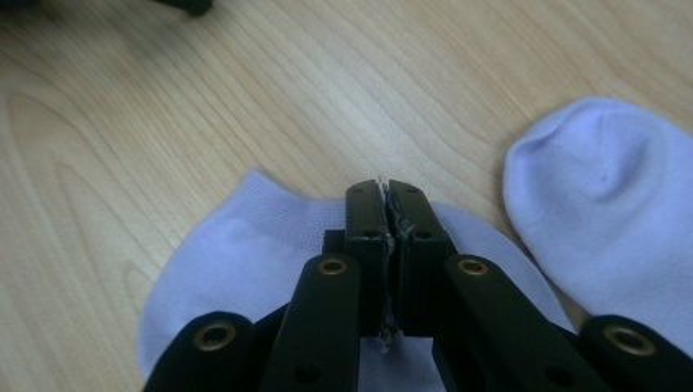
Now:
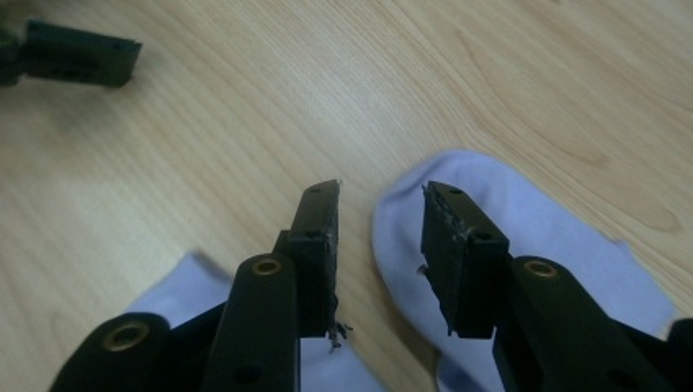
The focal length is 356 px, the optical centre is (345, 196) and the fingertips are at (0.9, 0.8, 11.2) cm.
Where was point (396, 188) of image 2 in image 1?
[527, 139]
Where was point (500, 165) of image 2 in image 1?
[654, 117]
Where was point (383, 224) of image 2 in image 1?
[515, 178]
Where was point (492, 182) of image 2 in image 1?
[650, 134]
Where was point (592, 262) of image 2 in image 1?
out of view
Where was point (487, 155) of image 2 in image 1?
[636, 106]
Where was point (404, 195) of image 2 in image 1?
[538, 146]
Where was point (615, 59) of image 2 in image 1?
out of view
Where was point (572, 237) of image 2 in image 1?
out of view
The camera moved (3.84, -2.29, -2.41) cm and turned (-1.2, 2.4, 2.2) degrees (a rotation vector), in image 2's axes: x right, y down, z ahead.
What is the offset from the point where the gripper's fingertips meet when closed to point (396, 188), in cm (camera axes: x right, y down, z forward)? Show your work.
Same point in image 1: (527, 139)
Lens distortion: small
Corrected for the turn = (527, 139) rotated by (1.2, -2.4, -2.2) degrees = (507, 126)
Disparity in x = 507 - 396 = 111 px
Pixels from centre = 507 - 345 = 162 px
Depth = (focal length · move right - pixels from centre · move ahead) / disparity = (356 · 3.84 - 162 · (-2.41)) / 111 = (1367.04 - (-390.42)) / 111 = 1757.46 / 111 = 15.8 cm
Right of the camera = (x - centre x) · depth / focal length = (396 - 345) · 15.8 / 356 = 2.3 cm
Down from the camera = (y - centre y) · depth / focal length = (188 - 196) · 15.8 / 356 = -0.4 cm
From the fingertips = (right, down, depth) - fingertips = (2.3, -0.4, 15.8) - (0.9, 0.8, 11.2) = (1.4, -1.2, 4.6) cm
Between the fingers? no
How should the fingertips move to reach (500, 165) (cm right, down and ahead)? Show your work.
Same point in image 1: (654, 117)
Lens distortion: small
Corrected for the turn = (654, 117) rotated by (1.2, -2.4, -2.2) degrees = (627, 101)
Disparity in x = 627 - 500 = 127 px
Pixels from centre = 627 - 345 = 282 px
Depth = (focal length · move right - pixels from centre · move ahead) / disparity = (356 · 3.84 - 282 · (-2.41)) / 127 = (1367.04 - (-679.62)) / 127 = 2046.66 / 127 = 16.1 cm
Right of the camera = (x - centre x) · depth / focal length = (500 - 345) · 16.1 / 356 = 7.0 cm
Down from the camera = (y - centre y) · depth / focal length = (165 - 196) · 16.1 / 356 = -1.4 cm
From the fingertips = (right, down, depth) - fingertips = (7.0, -1.4, 16.1) - (0.9, 0.8, 11.2) = (6.1, -2.2, 4.9) cm
Between the fingers? no
